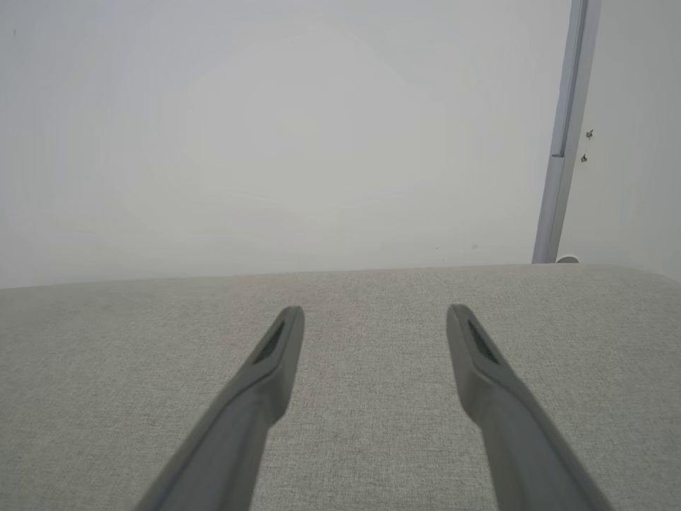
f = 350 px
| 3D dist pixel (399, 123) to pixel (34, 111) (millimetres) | 566 |
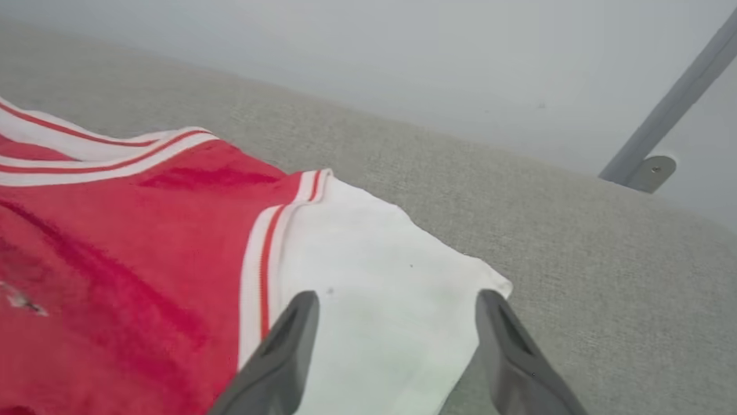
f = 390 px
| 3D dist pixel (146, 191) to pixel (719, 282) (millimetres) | 369 |
